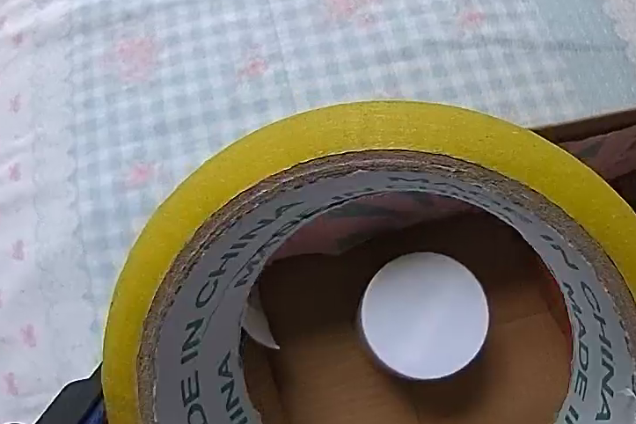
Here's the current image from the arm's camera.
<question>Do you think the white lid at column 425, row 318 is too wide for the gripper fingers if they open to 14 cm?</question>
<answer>No.</answer>
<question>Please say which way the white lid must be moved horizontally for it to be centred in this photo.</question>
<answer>left</answer>
